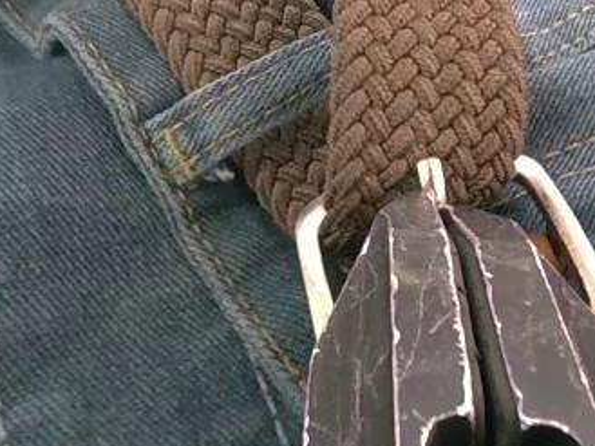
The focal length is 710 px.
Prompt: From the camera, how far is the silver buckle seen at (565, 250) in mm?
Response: About 97 mm

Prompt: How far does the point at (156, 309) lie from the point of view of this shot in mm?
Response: About 121 mm

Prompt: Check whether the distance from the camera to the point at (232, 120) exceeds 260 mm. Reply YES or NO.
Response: NO

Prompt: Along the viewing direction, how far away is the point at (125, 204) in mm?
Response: About 131 mm

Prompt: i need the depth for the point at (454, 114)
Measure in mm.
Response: About 98 mm

